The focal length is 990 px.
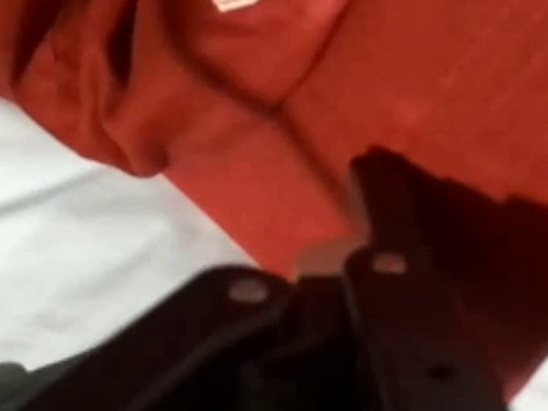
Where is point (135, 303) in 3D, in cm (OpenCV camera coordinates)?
(-3.4, 2.4, 24.4)

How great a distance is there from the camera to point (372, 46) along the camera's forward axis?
0.17 meters

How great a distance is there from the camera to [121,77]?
0.19 metres

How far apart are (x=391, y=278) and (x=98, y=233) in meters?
0.13

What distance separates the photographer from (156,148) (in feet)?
0.61

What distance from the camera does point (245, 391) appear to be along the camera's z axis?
4.63 inches

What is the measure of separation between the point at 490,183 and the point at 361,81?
0.091 ft

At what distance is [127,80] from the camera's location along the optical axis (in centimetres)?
18.6

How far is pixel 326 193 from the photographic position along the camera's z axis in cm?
17.4

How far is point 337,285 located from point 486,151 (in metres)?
0.04

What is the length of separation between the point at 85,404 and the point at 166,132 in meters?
0.09

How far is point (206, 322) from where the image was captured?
0.379ft

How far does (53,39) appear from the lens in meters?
0.19

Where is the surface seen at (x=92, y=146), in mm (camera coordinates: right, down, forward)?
(-36, -12, 194)

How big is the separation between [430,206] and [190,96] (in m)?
0.05

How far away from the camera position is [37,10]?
0.631 ft

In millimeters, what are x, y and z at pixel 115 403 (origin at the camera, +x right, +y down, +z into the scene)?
(-16, 20, 102)
